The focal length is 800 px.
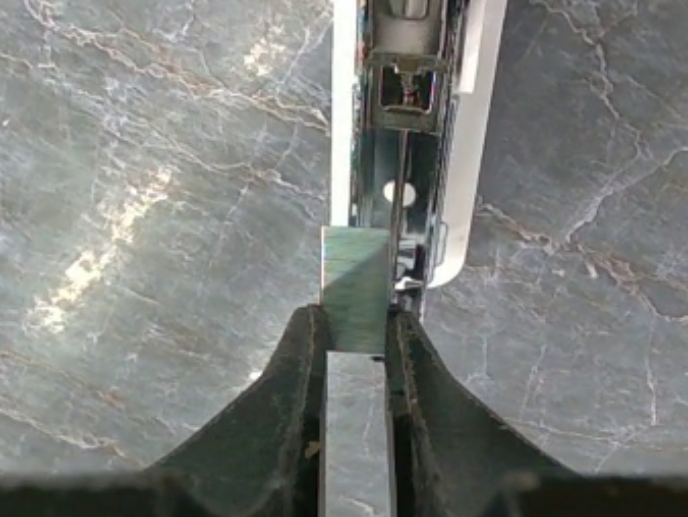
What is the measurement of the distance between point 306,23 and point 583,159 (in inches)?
2.46

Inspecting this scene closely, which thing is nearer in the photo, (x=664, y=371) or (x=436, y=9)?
(x=436, y=9)

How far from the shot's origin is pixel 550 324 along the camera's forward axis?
0.641 feet

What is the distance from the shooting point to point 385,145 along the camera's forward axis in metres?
0.133

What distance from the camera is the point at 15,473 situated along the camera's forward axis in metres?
0.284

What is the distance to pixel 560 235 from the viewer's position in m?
0.176

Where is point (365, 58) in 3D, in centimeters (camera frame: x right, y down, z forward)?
(0.3, -3.1, 12.3)

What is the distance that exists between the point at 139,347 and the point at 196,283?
0.034 metres

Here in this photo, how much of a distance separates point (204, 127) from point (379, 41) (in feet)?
0.200

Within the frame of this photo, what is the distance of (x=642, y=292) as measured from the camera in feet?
0.602

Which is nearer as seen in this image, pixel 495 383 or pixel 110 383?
pixel 495 383

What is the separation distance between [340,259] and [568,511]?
107 mm

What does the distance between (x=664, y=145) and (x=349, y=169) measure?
0.066 meters

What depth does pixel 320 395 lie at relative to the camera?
107mm

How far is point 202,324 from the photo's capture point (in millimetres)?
215

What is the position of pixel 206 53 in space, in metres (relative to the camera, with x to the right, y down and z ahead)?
(-0.027, -0.041, 0.158)

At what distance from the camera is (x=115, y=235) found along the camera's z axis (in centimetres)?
19.7

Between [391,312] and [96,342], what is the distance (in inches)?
4.60

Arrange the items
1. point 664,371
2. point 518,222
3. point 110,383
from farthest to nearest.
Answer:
point 110,383
point 664,371
point 518,222

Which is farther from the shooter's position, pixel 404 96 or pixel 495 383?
pixel 495 383

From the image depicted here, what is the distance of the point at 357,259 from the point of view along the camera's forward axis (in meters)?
0.141

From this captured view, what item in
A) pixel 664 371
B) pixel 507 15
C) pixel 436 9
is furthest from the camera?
pixel 664 371

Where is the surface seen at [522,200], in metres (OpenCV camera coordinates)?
(0.039, -0.013, 0.171)
